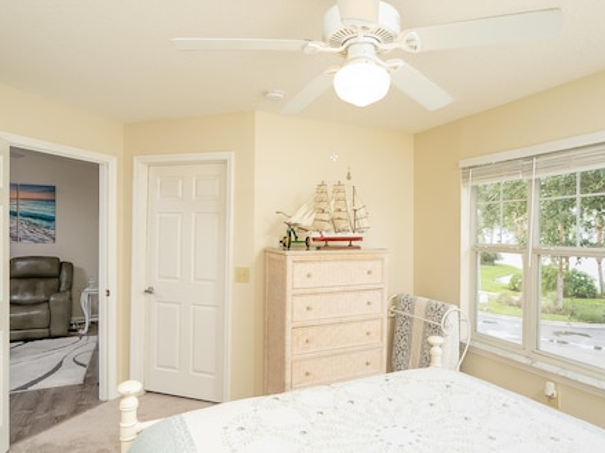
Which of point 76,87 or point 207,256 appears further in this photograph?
point 207,256

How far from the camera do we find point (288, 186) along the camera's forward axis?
10.1 feet

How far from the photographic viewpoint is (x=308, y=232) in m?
2.89

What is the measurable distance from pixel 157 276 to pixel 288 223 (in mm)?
1339

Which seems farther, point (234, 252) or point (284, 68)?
point (234, 252)

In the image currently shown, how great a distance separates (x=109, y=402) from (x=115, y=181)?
5.89ft

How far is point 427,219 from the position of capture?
328cm

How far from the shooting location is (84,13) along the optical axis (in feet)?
5.70

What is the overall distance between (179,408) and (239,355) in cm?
66

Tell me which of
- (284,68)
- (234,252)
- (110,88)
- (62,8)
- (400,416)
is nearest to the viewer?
(400,416)

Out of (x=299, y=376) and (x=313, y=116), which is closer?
(x=299, y=376)

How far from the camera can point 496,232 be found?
9.04ft

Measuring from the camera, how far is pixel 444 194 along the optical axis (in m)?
3.09

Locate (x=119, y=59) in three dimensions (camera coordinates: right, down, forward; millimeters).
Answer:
(-951, -878, 2176)

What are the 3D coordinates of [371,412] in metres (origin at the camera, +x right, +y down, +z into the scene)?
(0.26, 0.69, 1.40)

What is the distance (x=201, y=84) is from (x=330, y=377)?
6.80 ft

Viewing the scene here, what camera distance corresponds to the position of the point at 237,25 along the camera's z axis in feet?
5.72

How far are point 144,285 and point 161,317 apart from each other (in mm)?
310

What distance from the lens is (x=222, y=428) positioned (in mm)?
1325

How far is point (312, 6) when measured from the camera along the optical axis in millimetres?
1558

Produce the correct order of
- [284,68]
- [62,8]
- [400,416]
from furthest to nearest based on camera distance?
1. [284,68]
2. [62,8]
3. [400,416]

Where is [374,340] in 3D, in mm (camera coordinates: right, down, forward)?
(525, 824, 2743)

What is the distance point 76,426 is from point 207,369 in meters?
0.93
